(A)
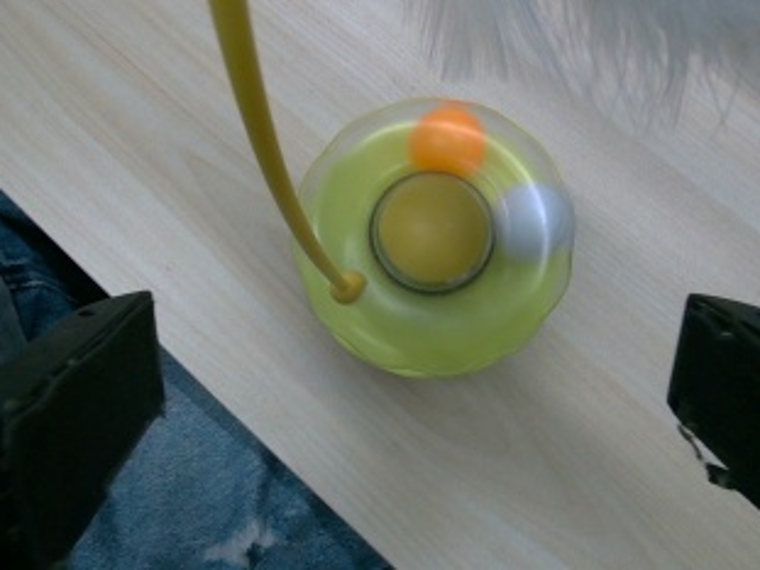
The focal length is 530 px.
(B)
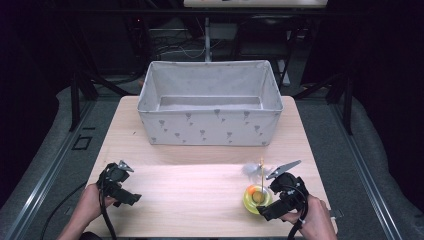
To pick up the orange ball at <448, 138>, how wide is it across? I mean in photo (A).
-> 2 centimeters.
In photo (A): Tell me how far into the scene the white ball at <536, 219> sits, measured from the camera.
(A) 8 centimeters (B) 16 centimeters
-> B
